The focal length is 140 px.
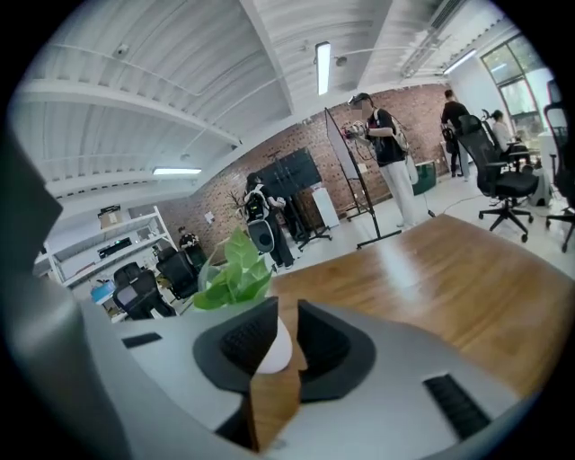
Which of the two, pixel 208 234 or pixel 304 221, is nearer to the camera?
pixel 304 221

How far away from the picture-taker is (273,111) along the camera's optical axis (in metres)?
2.58

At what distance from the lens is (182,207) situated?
390.3 cm

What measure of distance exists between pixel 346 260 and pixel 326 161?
9.893 ft

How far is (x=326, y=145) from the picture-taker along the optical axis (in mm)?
2736

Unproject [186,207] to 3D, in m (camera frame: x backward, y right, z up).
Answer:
(-3.868, -3.342, 0.660)

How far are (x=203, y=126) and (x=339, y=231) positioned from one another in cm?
308.5

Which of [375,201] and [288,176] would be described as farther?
[375,201]

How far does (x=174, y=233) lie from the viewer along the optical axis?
4206 millimetres

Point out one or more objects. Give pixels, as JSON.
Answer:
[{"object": "potted flower", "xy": [235, 269]}]

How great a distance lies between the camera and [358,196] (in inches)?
116.77

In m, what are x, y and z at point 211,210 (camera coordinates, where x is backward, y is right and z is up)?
(-3.701, -2.245, 0.511)

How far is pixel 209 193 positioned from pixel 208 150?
122.8 centimetres

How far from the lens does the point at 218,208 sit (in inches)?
143.36

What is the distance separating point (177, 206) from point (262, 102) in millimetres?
4175

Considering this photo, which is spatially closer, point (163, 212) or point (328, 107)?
point (328, 107)

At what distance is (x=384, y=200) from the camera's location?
110.54 inches

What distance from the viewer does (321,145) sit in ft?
9.04
